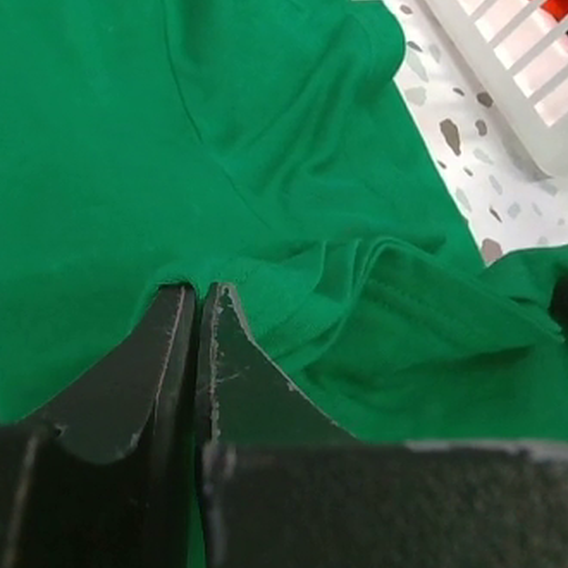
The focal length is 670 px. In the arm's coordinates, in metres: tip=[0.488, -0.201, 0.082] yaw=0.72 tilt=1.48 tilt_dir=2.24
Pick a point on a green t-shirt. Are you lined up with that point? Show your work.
Green t-shirt: pixel (167, 105)
Spot straight below the gripper: (106, 384)
Error right in the image ≈ 0.012 m
Error up in the image ≈ 0.112 m
Image right, in the arm's axes = (cos(yaw), sin(yaw)) = (cos(0.72), sin(0.72)) = (0.752, 0.659)
Image up, in the arm's axes = (-sin(yaw), cos(yaw)) = (-0.659, 0.752)
Move = error right · image right + error up · image up = 0.012 · (0.752, 0.659) + 0.112 · (-0.659, 0.752) = (-0.065, 0.092) m
Goal = tip + move = (0.488, -0.201) + (-0.065, 0.092) = (0.423, -0.109) m
Distance to move = √((-0.065)² + 0.092²) = 0.113 m
Lined up (within 0.02 m)? 0.113 ≥ 0.02, so no
